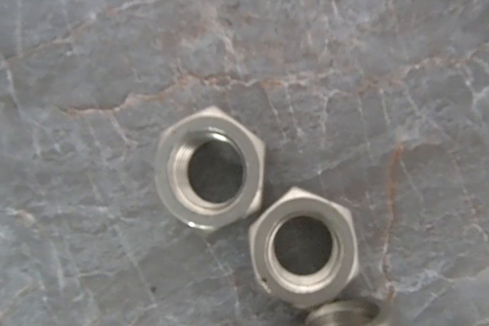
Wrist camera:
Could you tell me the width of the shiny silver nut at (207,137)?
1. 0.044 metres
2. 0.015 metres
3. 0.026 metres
3.
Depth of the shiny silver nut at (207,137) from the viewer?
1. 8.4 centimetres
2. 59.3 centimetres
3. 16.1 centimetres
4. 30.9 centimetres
1.
